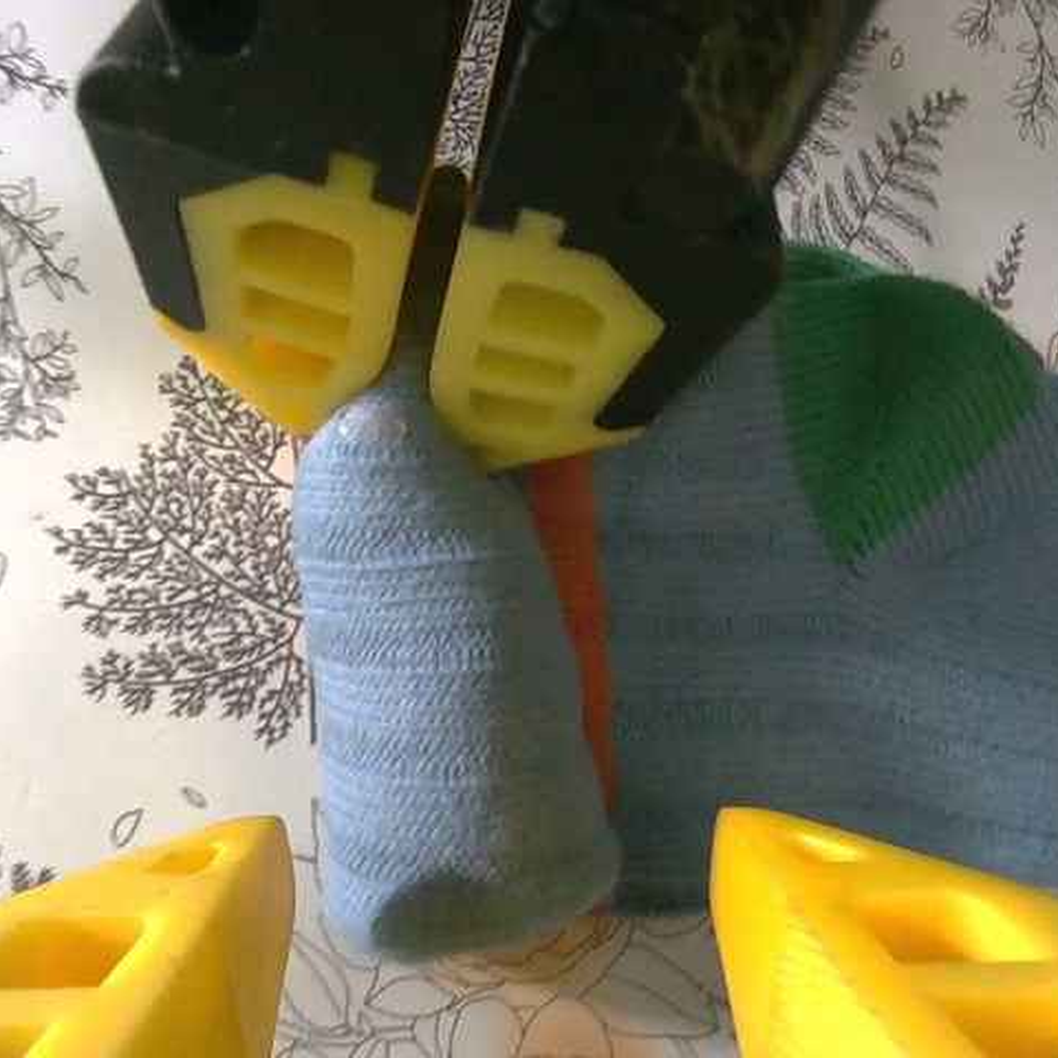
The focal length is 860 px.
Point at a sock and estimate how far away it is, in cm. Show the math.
Pixel: (470, 838)
Opposite edges: (390, 365), (482, 946)
Size in the image = √((482 - 390)² + (946 - 365)²) = 588 px
Actual size ≈ 6.8 cm
Distance = focal length × actual size / size in the image = 860 × 6.8 / 588 = 9.9 cm
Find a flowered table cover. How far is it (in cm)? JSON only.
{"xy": [42, 671], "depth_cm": 12.1}
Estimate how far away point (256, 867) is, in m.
0.080
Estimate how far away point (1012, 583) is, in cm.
14.5
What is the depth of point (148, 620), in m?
0.125
